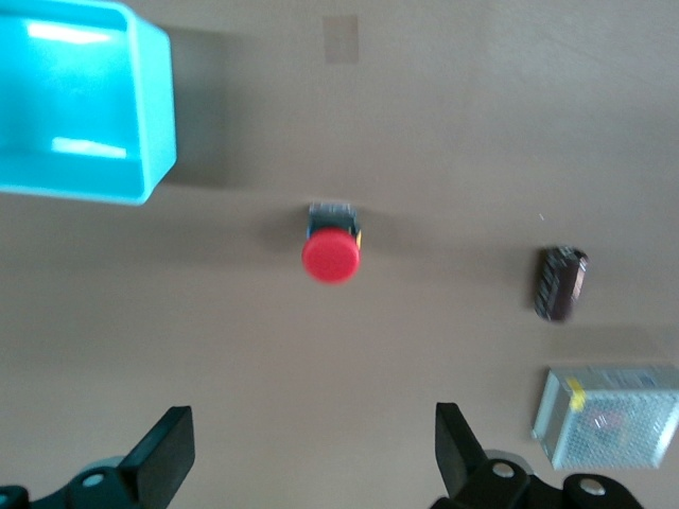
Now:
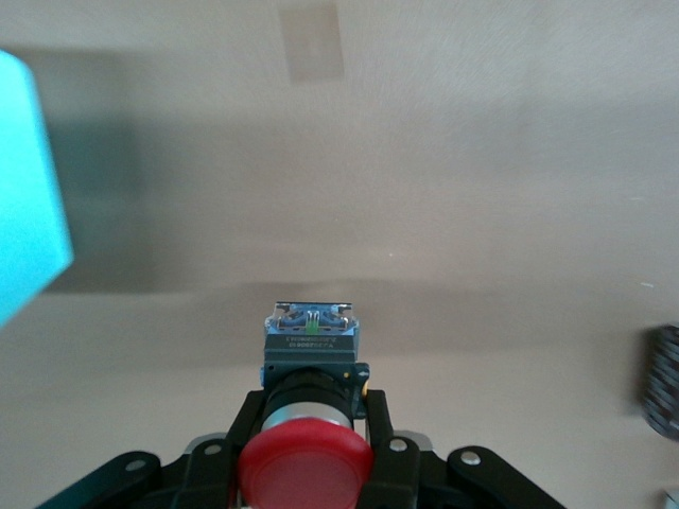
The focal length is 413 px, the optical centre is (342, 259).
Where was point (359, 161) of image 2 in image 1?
[362, 116]
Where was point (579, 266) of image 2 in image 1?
[498, 199]
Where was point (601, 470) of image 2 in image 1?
[506, 346]
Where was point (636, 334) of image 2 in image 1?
[533, 250]
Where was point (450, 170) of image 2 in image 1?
[419, 127]
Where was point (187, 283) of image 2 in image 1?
[246, 186]
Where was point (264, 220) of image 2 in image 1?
[300, 148]
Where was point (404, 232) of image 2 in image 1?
[387, 165]
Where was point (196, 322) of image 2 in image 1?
[248, 213]
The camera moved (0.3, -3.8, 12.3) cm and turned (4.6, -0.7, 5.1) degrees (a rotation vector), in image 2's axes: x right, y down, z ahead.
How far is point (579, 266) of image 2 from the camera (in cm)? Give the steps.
Match in image 1: (498, 199)
Lens distortion: small
Corrected for the turn = (498, 199) rotated by (-4.6, 0.7, -5.1) degrees = (498, 219)
Shift in x = 498 - 579 = -81 px
Pixels from centre = 498 - 342 = 156 px
Depth = (focal length × move right - pixels from centre × move ahead) / shift = (413 × 0.3 - 156 × 12.3) / (-81) = (123.9 - 1918.8) / (-81) = -1794.9 / (-81) = 22.2 cm
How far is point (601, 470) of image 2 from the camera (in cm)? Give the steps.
Match in image 1: (506, 346)
Lens distortion: small
Corrected for the turn = (506, 346) rotated by (-4.6, 0.7, -5.1) degrees = (524, 366)
Shift in y = 366 - 470 = -104 px
Pixels from centre = 366 - 259 = 107 px
Depth = (focal length × move down - pixels from centre × move ahead) / shift = (413 × (-3.8) - 107 × 12.3) / (-104) = (-1569.4 - 1316.1) / (-104) = -2885.5 / (-104) = 27.7 cm
